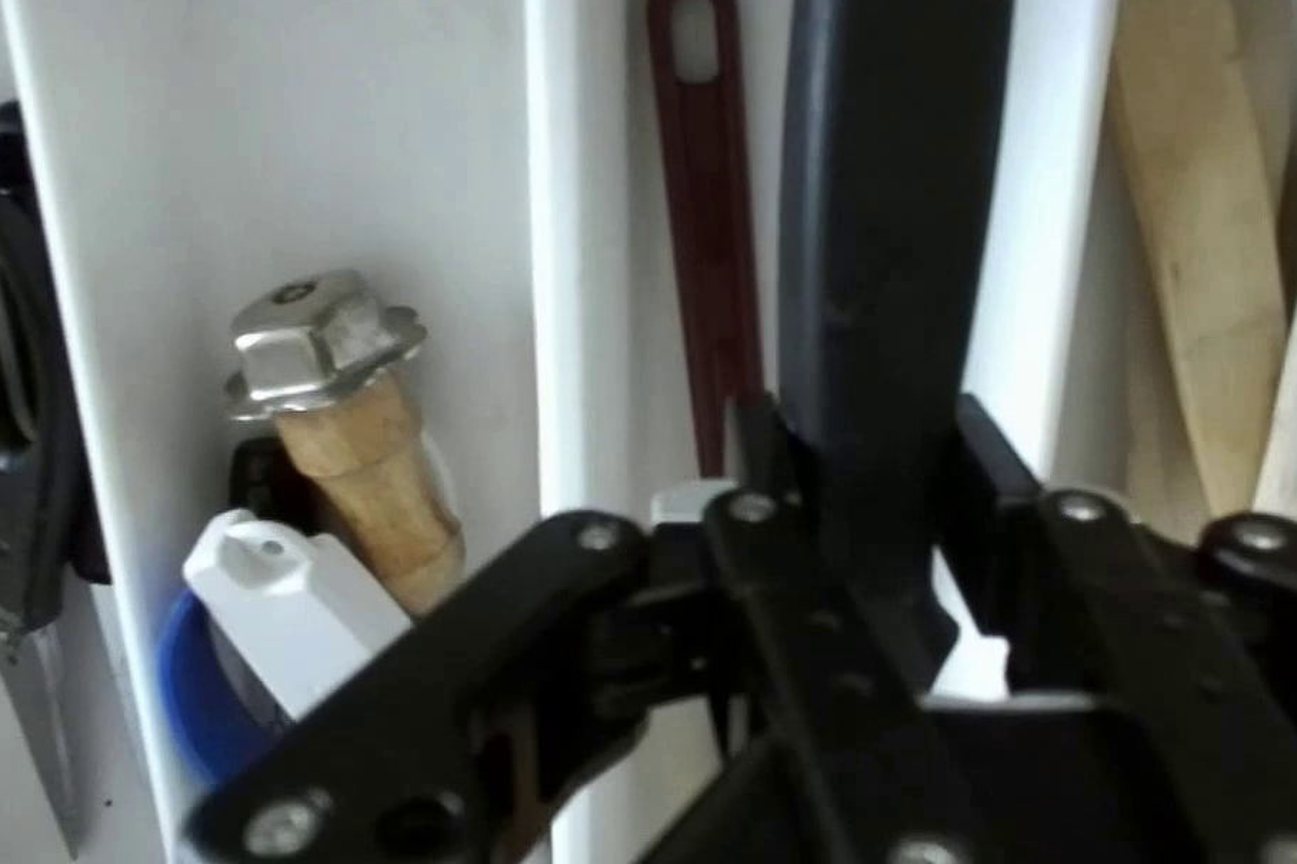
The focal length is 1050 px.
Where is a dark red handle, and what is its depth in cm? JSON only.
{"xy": [714, 209], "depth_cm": 23.2}
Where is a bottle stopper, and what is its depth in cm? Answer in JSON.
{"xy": [352, 422], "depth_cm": 21.8}
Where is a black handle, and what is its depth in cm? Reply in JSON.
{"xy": [902, 150], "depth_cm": 13.6}
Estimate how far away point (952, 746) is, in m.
0.09
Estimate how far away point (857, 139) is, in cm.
13.5
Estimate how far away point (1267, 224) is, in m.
0.20
